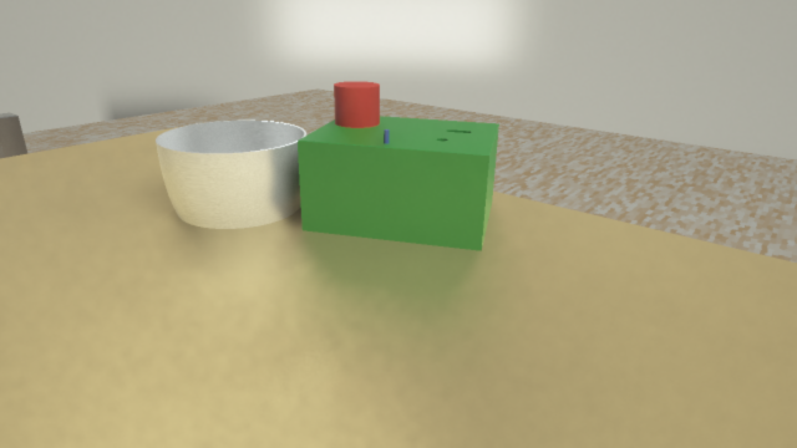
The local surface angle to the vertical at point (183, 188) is 6 deg.
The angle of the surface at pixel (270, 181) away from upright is 4 deg.
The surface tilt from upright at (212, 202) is 8 deg.
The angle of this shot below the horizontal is 23 deg.
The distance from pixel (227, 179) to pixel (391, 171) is 13 cm.
